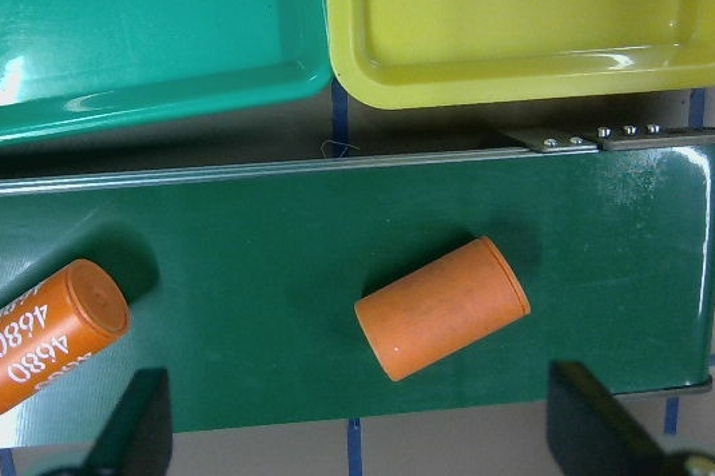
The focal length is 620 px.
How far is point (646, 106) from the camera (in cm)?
40.6
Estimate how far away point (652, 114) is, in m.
0.408
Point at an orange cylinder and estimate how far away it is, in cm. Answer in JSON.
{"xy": [72, 314], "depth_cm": 30.0}
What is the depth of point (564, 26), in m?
0.388
